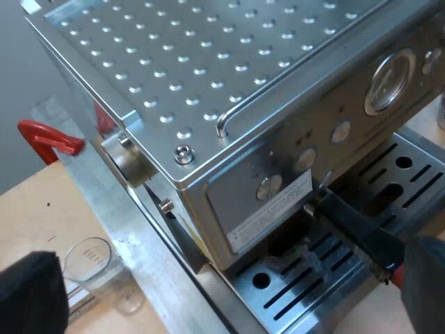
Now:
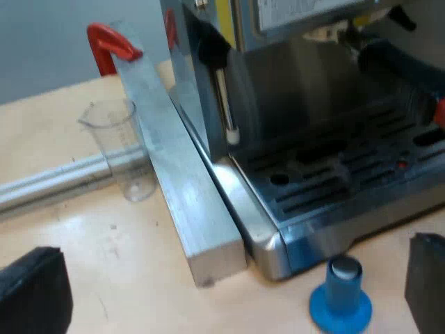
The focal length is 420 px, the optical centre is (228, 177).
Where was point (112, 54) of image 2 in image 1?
[53, 147]
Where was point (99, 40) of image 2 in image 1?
[34, 135]
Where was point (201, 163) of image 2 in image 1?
[184, 274]
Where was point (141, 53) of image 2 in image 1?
[83, 142]
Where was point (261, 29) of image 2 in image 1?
[235, 251]
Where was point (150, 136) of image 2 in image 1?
[125, 250]
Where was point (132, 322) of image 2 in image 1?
out of view
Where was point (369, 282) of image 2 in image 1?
out of view
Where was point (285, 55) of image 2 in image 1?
hidden
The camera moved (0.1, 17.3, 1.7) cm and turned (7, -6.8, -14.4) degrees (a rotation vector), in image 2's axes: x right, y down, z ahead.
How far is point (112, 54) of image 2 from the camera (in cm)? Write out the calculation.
In image 1: (53, 147)
Lens distortion: small
Corrected for the turn = (53, 147) rotated by (-7, 6.8, 14.4) degrees = (115, 164)
Parallax in y = 164 − 54 = 110 px
Pixels from centre = 164 − 177 = -13 px
Depth = (focal length × move down − pixels from centre × move ahead) / parallax = (420 × 17.3 − (-13) × 1.7) / 110 = (7266 − (-22.1)) / 110 = 7288.1 / 110 = 66.3 cm
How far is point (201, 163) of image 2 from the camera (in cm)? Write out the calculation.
In image 1: (184, 274)
Lens distortion: small
Corrected for the turn = (184, 274) rotated by (-7, 6.8, 14.4) degrees = (203, 320)
Parallax in y = 320 − 163 = 157 px
Pixels from centre = 320 − 177 = 143 px
Depth = (focal length × move down − pixels from centre × move ahead) / parallax = (420 × 17.3 − 143 × 1.7) / 157 = (7266 − 243.1) / 157 = 7022.9 / 157 = 44.7 cm
